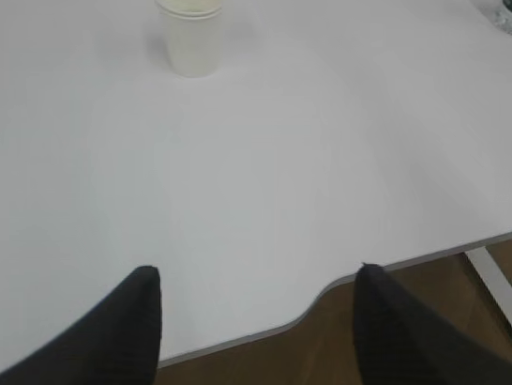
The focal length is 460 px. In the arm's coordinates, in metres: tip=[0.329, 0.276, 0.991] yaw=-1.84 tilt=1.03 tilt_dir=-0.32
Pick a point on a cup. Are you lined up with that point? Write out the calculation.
Cup: at (191, 23)
Where the gripper would land if lowered vertically: below the picture
Offset right in the picture ≈ -0.049 m
Offset up in the picture ≈ 0.346 m
Picture right, in the arm's axes = (cos(yaw), sin(yaw)) = (cos(-1.84), sin(-1.84)) = (-0.266, -0.964)
Picture up, in the arm's axes = (-sin(yaw), cos(yaw)) = (0.964, -0.266)
Move = offset right × picture right + offset up × picture up = -0.049 × (-0.266, -0.964) + 0.346 × (0.964, -0.266) = (0.347, -0.045) m
New position = tip + move = (0.329, 0.276) + (0.347, -0.045) = (0.676, 0.231) m
Length of the move = √(0.347² + (-0.045)²) = 0.350 m
Lined up (within 0.02 m)? 0.350 ≥ 0.02, so no
